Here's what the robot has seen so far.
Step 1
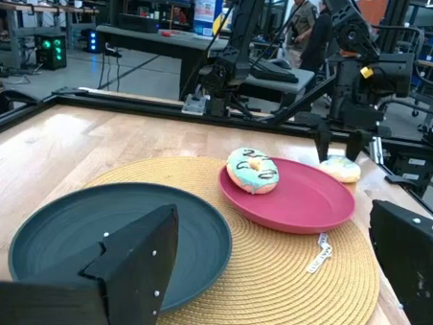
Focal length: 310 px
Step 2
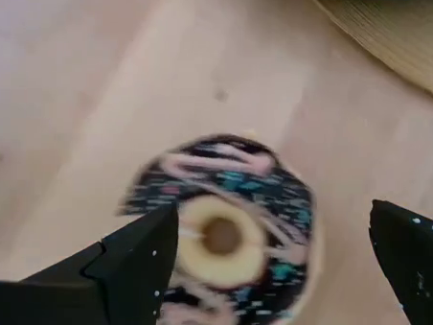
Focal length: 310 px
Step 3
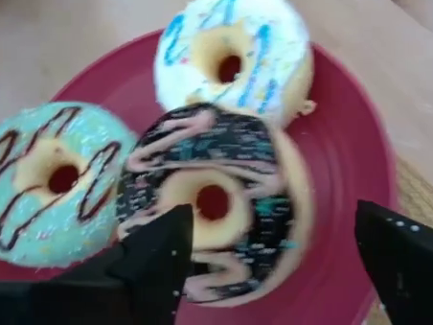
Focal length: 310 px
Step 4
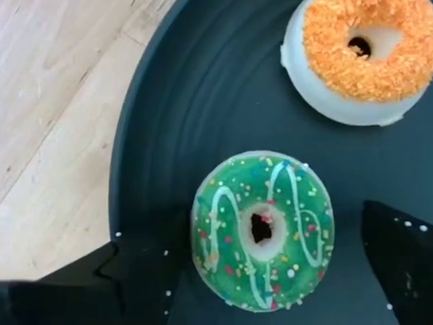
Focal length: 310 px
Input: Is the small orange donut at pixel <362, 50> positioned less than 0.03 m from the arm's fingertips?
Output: No
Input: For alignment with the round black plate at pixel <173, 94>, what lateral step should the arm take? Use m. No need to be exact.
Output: Left by 0.03 m
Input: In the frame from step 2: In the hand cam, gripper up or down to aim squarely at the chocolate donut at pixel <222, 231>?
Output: Down
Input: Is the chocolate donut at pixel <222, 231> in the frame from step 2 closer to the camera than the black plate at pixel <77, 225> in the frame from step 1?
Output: Yes
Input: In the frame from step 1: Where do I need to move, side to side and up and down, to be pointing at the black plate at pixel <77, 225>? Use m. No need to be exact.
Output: Left by 0.18 m, down by 0.12 m
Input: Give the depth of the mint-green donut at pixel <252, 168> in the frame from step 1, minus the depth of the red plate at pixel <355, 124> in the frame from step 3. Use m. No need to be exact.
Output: 0.31 m
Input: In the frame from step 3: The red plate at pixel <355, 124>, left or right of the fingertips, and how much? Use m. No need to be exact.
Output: Right by 0.04 m
